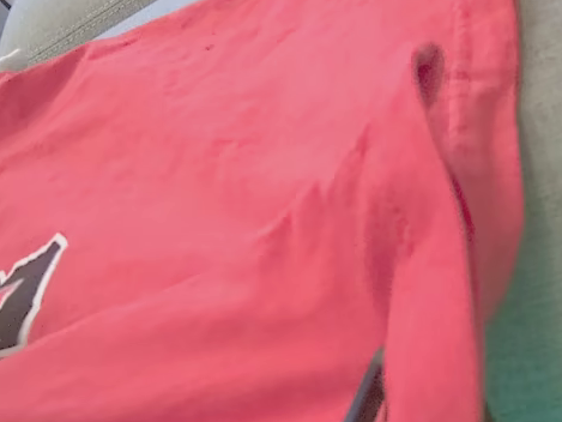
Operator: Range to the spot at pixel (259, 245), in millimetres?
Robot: Approximately 146 mm.
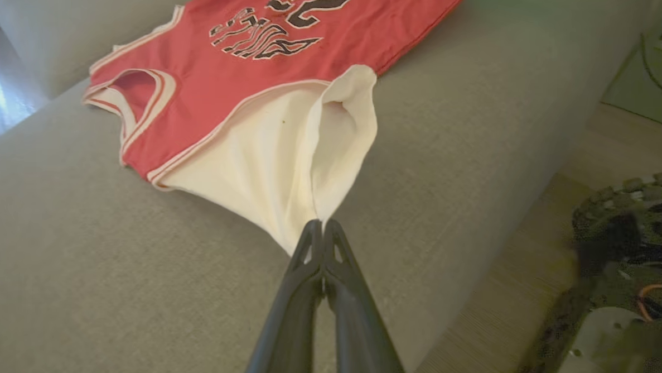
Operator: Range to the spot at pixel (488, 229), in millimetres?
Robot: Approximately 195 mm.
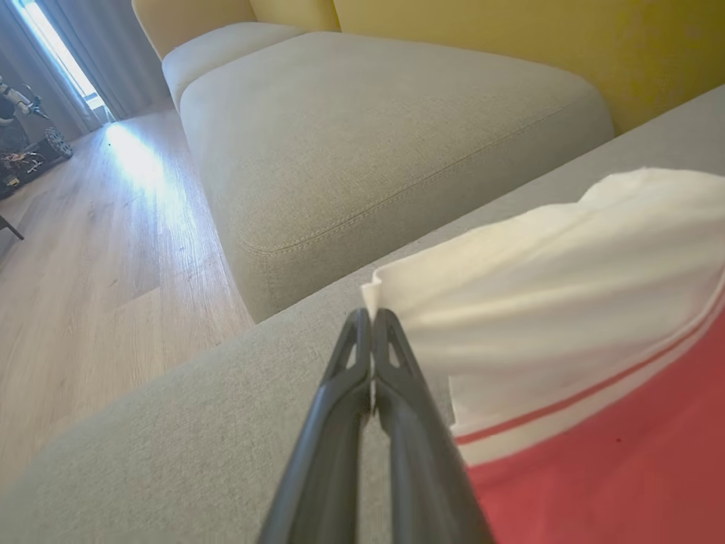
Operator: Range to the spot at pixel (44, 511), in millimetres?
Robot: Approximately 217 mm.
